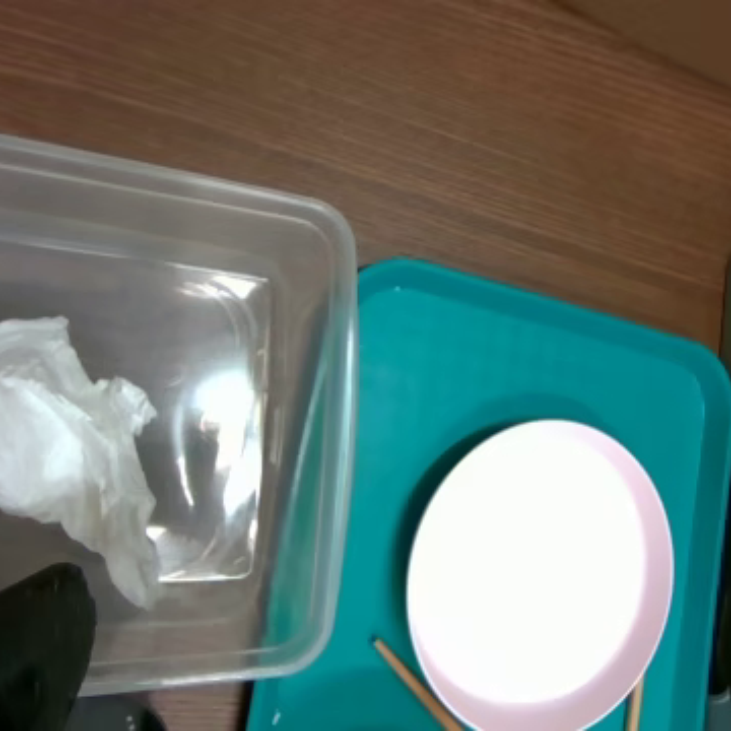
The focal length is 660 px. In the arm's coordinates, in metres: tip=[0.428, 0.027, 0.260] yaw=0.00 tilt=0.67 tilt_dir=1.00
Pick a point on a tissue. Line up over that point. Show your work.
Tissue: pixel (5, 415)
Spot straight below the gripper: (203, 476)
Offset right in the picture ≈ -0.082 m
Offset up in the picture ≈ 0.029 m
Picture right, in the arm's axes = (cos(yaw), sin(yaw)) = (cos(0.00), sin(0.00)) = (1.000, 0.000)
Picture up, in the arm's axes = (-sin(yaw), cos(yaw)) = (0.000, 1.000)
Move = offset right × picture right + offset up × picture up = -0.082 × (1.000, 0.000) + 0.029 × (0.000, 1.000) = (-0.082, 0.029) m
Target = tip + move = (0.428, 0.027) + (-0.082, 0.029) = (0.346, 0.056) m
Distance to move = √((-0.082)² + 0.029²) = 0.087 m
Lined up already (within 0.02 m)? 0.087 ≥ 0.02, so no
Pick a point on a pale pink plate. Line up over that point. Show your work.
Pale pink plate: pixel (541, 565)
Spot straight below the gripper: (203, 476)
Offset right in the picture ≈ 0.203 m
Offset up in the picture ≈ -0.059 m
Picture right, in the arm's axes = (cos(yaw), sin(yaw)) = (cos(0.00), sin(0.00)) = (1.000, 0.000)
Picture up, in the arm's axes = (-sin(yaw), cos(yaw)) = (0.000, 1.000)
Move = offset right × picture right + offset up × picture up = 0.203 × (1.000, 0.000) + (-0.059) × (0.000, 1.000) = (0.203, -0.059) m
Target = tip + move = (0.428, 0.027) + (0.203, -0.059) = (0.631, -0.032) m
Distance to move = √(0.203² + (-0.059)²) = 0.211 m
Lined up already (within 0.02 m)? 0.211 ≥ 0.02, so no
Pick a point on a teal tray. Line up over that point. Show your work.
Teal tray: pixel (486, 358)
Spot straight below the gripper: (203, 476)
Offset right in the picture ≈ 0.164 m
Offset up in the picture ≈ 0.069 m
Picture right, in the arm's axes = (cos(yaw), sin(yaw)) = (cos(0.00), sin(0.00)) = (1.000, 0.000)
Picture up, in the arm's axes = (-sin(yaw), cos(yaw)) = (0.000, 1.000)
Move = offset right × picture right + offset up × picture up = 0.164 × (1.000, 0.000) + 0.069 × (0.000, 1.000) = (0.164, 0.069) m
Target = tip + move = (0.428, 0.027) + (0.164, 0.069) = (0.592, 0.096) m
Distance to move = √(0.164² + 0.069²) = 0.178 m
Lined up already (within 0.02 m)? 0.178 ≥ 0.02, so no
